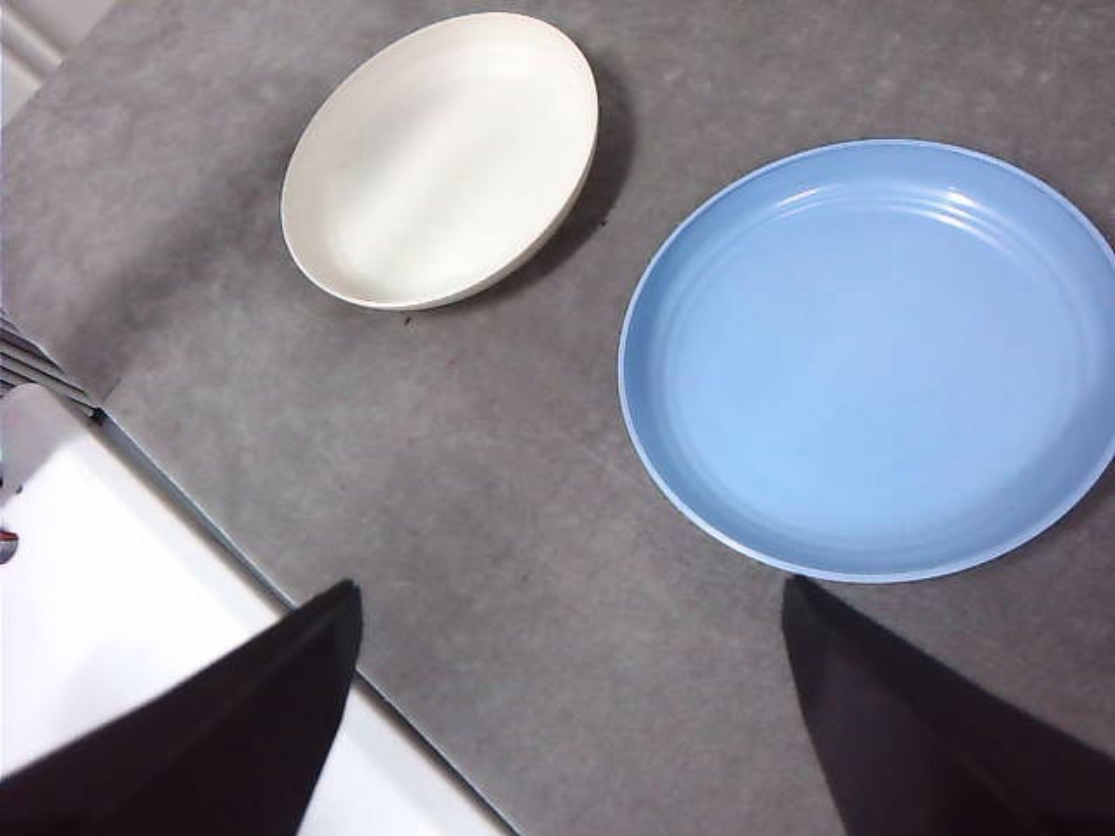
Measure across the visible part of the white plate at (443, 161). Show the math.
Physical size ≈ 19.9 cm
Opposite edges: (320, 286), (567, 38)
Apparent size = √((567 − 320)² + (286 − 38)²) = 350 px
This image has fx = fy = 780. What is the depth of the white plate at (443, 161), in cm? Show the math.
Depth = focal length × physical size ÷ apparent size = 780 × 19.9 ÷ 350 = 44.3 cm
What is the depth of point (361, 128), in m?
0.508
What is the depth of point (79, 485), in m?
0.469
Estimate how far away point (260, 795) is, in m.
0.091
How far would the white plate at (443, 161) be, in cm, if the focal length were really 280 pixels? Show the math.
Depth = focal length × physical size ÷ apparent size = 280 × 19.9 ÷ 350 = 15.9 cm
